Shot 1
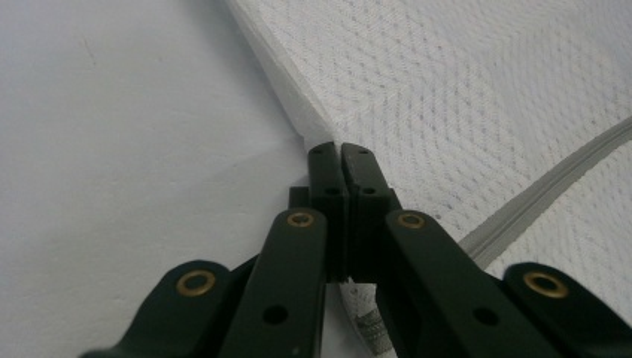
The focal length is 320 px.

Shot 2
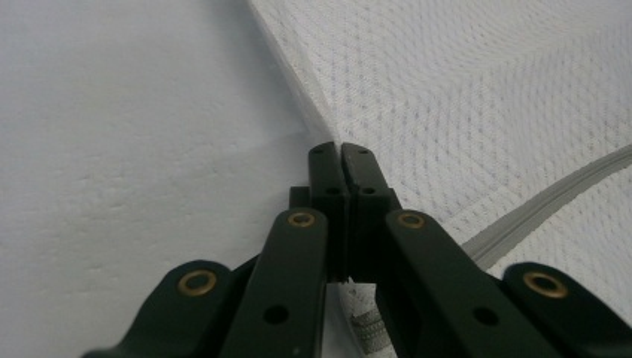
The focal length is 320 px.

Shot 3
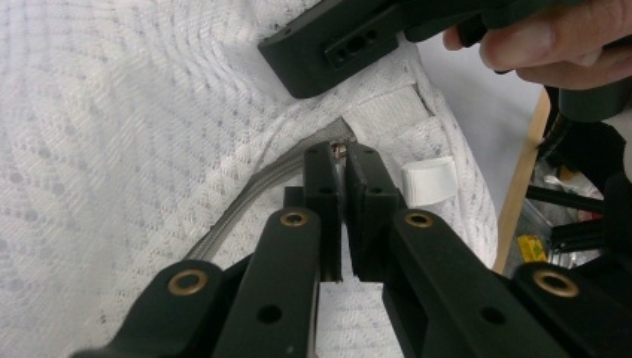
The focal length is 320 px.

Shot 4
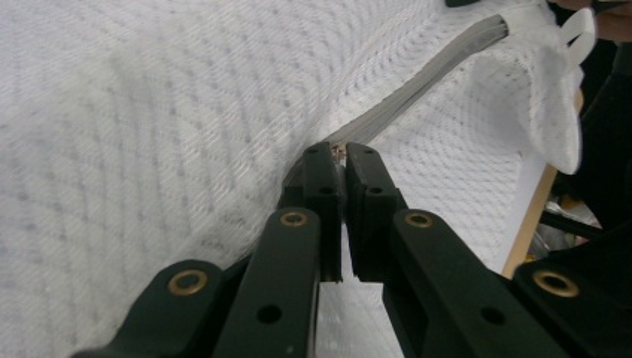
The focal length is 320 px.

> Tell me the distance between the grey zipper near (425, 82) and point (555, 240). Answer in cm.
Close to 171.9 centimetres.
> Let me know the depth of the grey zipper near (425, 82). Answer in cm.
It's 15.1 centimetres away.
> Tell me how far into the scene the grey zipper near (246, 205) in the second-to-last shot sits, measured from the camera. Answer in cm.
11.9 centimetres from the camera.
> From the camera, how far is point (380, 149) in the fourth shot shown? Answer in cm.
It's 14.2 centimetres away.
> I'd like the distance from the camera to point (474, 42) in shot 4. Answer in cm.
Depth: 16.0 centimetres.
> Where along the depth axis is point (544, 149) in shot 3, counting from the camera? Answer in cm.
26.1 centimetres, roughly.
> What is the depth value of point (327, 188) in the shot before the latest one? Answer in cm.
8.7 centimetres from the camera.
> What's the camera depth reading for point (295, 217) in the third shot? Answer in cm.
It's 7.9 centimetres away.
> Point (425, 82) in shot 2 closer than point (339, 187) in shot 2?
no
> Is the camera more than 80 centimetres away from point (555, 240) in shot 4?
yes
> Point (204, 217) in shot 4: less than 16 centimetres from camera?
yes
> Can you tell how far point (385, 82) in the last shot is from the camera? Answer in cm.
That's 14.8 centimetres.
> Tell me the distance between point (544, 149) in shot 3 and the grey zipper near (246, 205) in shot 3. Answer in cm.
My estimate is 25.7 centimetres.
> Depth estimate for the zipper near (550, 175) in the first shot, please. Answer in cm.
It's roughly 14.8 centimetres from the lens.
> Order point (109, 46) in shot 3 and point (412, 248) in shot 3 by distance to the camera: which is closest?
That's point (412, 248) in shot 3.
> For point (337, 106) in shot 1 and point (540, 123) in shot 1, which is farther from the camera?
Point (540, 123) in shot 1, by depth.
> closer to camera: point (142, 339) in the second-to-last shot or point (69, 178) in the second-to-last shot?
Point (142, 339) in the second-to-last shot is in front.
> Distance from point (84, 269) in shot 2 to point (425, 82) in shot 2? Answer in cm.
Roughly 15.2 centimetres in a straight line.
